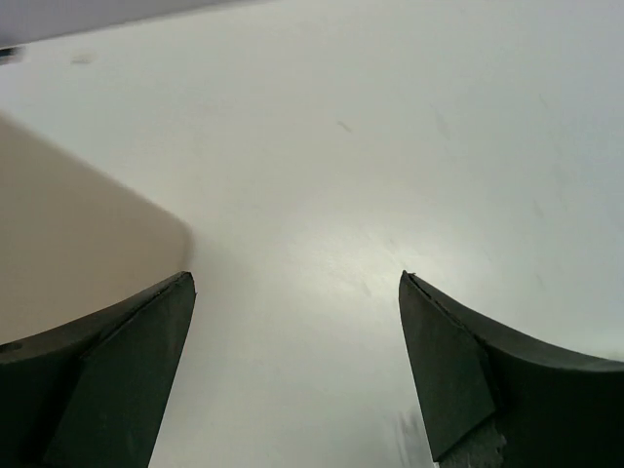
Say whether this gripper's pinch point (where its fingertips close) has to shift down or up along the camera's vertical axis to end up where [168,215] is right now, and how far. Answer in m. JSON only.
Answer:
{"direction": "up", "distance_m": 0.043}

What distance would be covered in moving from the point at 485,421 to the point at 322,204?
381mm

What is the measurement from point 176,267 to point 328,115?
260 mm

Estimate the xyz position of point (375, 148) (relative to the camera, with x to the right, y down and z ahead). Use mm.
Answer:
(75, -107, 449)

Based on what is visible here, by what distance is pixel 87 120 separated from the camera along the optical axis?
58.8cm

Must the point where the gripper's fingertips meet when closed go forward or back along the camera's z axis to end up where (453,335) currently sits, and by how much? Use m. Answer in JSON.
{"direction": "back", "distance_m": 0.057}

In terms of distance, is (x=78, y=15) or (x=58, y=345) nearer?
(x=58, y=345)

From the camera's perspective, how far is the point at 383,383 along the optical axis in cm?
37.8

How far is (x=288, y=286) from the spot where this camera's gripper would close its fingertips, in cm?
28.6

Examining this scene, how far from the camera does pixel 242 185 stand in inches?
19.03

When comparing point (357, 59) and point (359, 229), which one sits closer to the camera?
point (359, 229)

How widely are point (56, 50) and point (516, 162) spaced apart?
2.454 feet

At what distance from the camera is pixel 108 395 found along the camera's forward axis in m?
0.09

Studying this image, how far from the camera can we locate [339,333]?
402mm

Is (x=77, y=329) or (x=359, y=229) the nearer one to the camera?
(x=77, y=329)

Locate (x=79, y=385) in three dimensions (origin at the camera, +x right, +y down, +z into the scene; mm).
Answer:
(-47, 30, 77)

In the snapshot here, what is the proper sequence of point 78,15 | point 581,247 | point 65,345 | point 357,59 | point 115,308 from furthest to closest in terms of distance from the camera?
point 78,15, point 357,59, point 581,247, point 115,308, point 65,345

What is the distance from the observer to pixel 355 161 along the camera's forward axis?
45.2cm

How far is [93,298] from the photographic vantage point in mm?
328

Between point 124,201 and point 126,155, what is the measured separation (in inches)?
8.24

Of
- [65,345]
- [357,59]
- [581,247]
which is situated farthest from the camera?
[357,59]

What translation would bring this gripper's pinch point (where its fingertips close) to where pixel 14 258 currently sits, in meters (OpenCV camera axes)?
(-0.198, -0.004, 0.109)

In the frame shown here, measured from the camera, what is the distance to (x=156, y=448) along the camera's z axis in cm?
41.9

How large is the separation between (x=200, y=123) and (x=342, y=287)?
0.31m

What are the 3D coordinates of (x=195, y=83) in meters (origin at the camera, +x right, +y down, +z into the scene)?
(-0.169, -0.227, 0.550)

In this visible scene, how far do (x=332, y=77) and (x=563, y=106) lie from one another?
0.873ft

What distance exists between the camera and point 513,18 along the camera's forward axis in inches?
17.65
